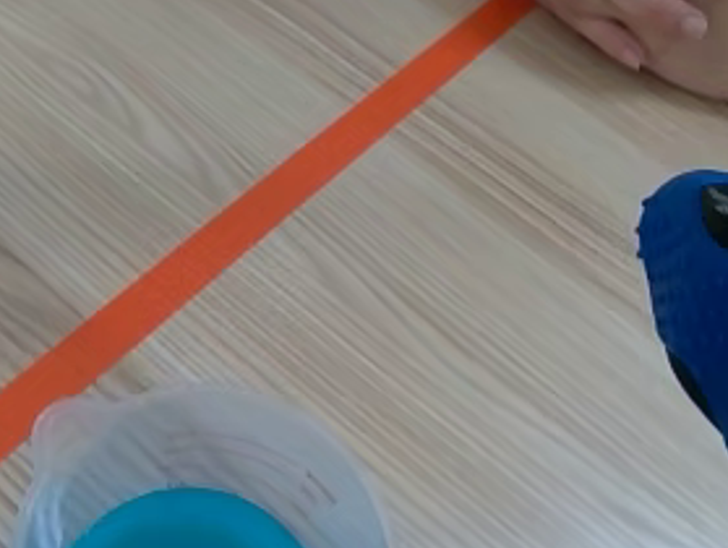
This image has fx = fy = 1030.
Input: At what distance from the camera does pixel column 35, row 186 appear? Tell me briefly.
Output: Somewhere near 401 mm.
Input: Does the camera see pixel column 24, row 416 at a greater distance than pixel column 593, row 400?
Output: no
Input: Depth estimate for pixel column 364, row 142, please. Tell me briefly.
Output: The depth is 450 mm.
